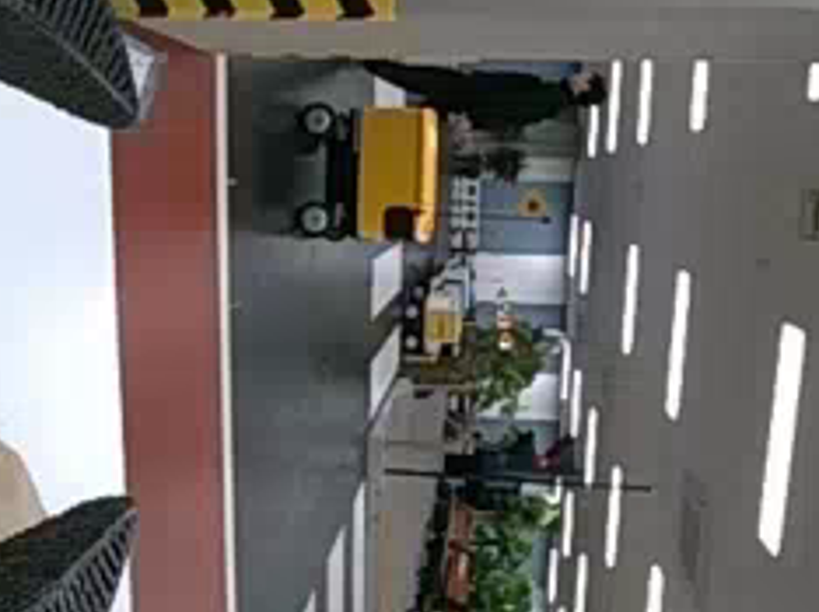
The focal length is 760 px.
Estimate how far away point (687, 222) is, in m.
6.410
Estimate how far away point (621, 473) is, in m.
8.824
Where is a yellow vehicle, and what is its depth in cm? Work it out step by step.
Location: (379, 141)
Edges: (365, 240), (371, 111)
Size in pixels = √((371 − 365)² + (240 − 111)²) = 129 px
True size ≈ 69.6 cm
Depth = focal length × true size ÷ size in pixels = 760 × 69.6 ÷ 129 = 410.0 cm
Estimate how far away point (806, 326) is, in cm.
386.7
